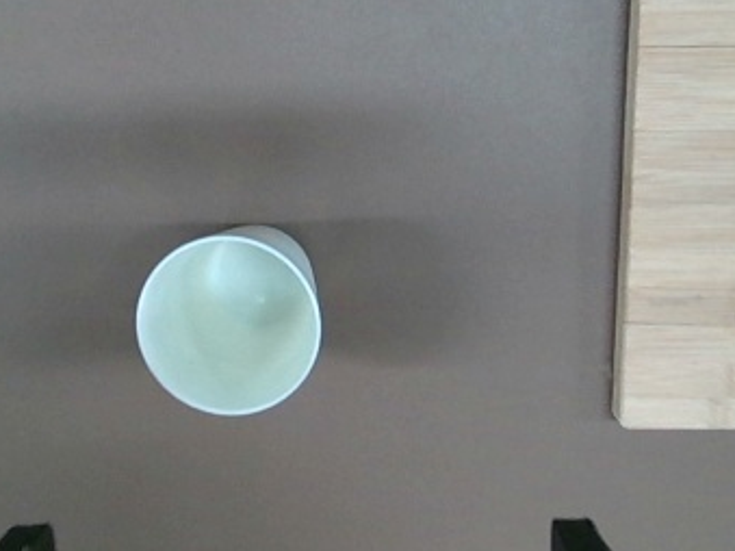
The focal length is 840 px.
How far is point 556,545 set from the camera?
5.80 inches

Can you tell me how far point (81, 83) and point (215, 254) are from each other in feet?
0.34

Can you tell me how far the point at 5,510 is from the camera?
1.485ft

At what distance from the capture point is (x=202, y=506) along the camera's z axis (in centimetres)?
45.0

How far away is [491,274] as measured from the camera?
0.42 m

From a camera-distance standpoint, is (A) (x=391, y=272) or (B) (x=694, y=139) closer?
(B) (x=694, y=139)

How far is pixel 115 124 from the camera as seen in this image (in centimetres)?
40.3

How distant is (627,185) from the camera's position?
39.3 centimetres

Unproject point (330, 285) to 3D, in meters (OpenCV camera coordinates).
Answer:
(-0.019, 0.004, 0.420)

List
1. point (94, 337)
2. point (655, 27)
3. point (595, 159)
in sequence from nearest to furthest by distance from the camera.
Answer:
point (655, 27) < point (595, 159) < point (94, 337)

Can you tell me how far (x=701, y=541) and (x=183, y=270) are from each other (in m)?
0.30

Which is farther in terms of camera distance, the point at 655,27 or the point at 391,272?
the point at 391,272

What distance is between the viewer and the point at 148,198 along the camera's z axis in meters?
0.41

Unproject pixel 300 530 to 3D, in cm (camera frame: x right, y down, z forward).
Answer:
(-3.6, 13.4, 45.1)

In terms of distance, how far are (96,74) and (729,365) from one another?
33.6cm

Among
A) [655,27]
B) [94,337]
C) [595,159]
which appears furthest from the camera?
[94,337]

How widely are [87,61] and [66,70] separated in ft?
0.04

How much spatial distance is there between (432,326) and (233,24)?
0.18 metres

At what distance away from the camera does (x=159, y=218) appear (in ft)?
1.36

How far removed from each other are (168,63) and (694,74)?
0.804 feet

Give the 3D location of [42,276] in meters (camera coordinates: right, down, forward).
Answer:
(-0.164, 0.000, 0.422)

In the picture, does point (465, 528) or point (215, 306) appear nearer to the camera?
point (215, 306)

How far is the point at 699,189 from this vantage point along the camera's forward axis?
389 mm
